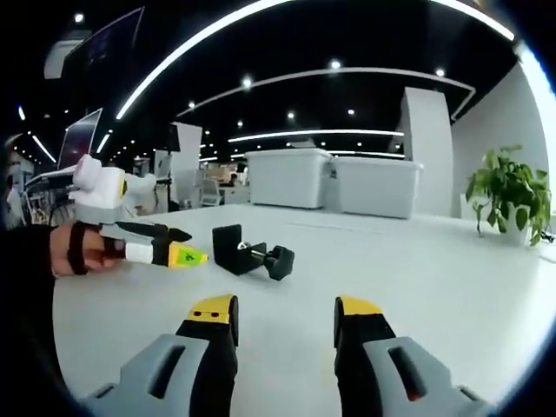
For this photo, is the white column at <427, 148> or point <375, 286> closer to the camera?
point <375, 286>

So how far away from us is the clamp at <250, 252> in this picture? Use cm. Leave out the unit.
21.9

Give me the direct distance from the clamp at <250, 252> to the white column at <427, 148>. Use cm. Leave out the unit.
303.5

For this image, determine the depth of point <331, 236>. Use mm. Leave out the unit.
403

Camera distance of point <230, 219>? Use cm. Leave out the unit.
55.6

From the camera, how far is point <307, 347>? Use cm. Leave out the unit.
10.2

